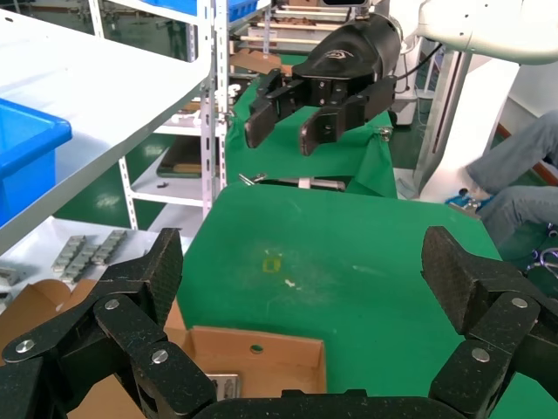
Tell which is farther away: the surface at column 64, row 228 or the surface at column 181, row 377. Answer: The surface at column 64, row 228.
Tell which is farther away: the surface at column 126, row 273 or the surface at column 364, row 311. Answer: The surface at column 364, row 311.
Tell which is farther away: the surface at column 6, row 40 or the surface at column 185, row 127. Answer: The surface at column 185, row 127.
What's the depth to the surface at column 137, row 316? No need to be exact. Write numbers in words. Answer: One hundred one millimetres.
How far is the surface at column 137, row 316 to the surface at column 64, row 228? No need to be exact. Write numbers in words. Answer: Nine hundred forty-five millimetres.
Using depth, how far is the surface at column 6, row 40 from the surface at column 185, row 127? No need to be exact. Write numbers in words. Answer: Eight hundred eighty-three millimetres.
